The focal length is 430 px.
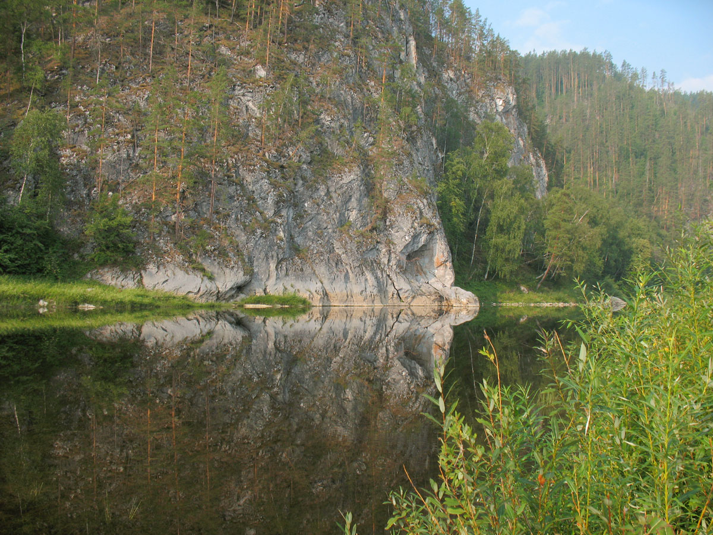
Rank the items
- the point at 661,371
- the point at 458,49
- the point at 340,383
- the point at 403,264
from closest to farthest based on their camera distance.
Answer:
the point at 661,371 < the point at 340,383 < the point at 403,264 < the point at 458,49

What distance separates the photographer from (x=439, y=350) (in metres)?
15.6

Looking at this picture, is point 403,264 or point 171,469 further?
point 403,264

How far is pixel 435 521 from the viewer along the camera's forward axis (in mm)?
2965

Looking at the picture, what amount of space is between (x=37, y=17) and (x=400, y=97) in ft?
117

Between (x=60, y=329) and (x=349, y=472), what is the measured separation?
51.9 ft

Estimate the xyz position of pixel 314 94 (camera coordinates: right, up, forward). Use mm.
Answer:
(-4477, 18188, 44844)

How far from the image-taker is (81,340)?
14.5 m

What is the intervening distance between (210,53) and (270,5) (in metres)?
11.6

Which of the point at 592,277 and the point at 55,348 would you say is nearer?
the point at 55,348

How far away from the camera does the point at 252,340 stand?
16.6 m

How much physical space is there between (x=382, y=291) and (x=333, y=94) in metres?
22.2

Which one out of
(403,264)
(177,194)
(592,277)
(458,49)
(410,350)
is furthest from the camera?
(458,49)

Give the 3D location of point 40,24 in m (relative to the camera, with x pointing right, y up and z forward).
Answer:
(-28.76, 22.10, 38.75)

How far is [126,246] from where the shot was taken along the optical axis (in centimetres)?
3111

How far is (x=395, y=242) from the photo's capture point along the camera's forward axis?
4225 cm

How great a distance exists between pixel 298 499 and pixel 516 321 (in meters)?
26.2

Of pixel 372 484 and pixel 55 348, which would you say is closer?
pixel 372 484

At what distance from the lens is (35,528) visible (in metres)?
4.29

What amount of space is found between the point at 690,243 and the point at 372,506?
471 cm

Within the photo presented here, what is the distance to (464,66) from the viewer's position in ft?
236

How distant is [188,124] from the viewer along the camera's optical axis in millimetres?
34281

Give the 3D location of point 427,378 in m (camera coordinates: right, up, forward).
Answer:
(1.98, -3.09, 11.86)
